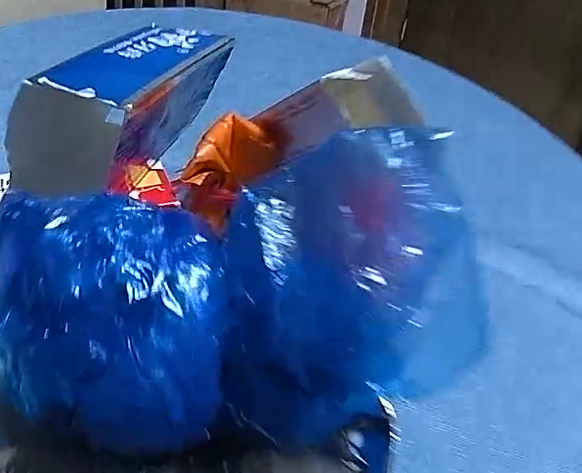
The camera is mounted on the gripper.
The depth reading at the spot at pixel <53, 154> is fourteen centimetres.
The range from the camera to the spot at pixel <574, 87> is two hundred three centimetres.
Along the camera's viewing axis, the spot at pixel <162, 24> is fifty-six centimetres out.
